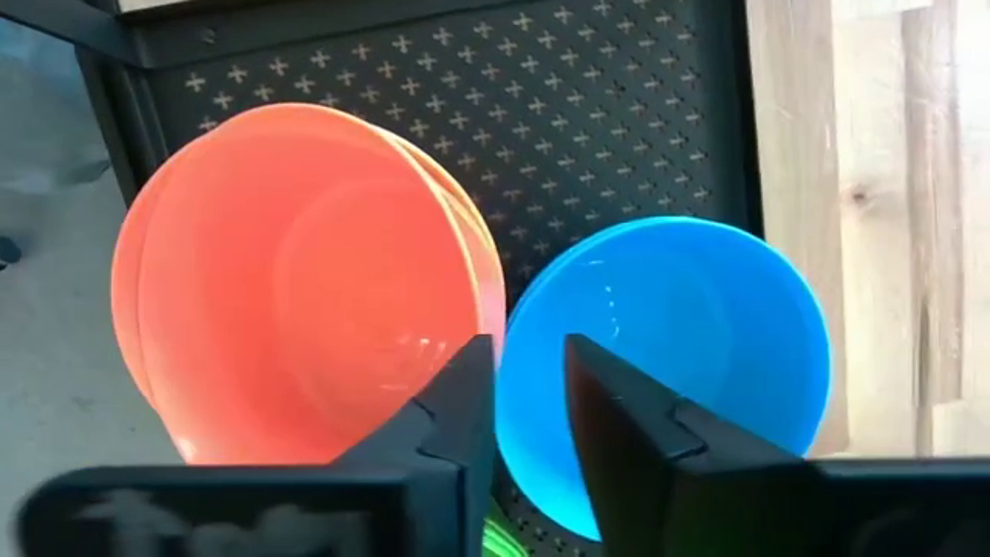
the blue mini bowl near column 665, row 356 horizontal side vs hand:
right
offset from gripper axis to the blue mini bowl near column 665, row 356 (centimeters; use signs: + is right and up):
(6.5, -5.5)
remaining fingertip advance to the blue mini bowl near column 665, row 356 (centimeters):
9.8
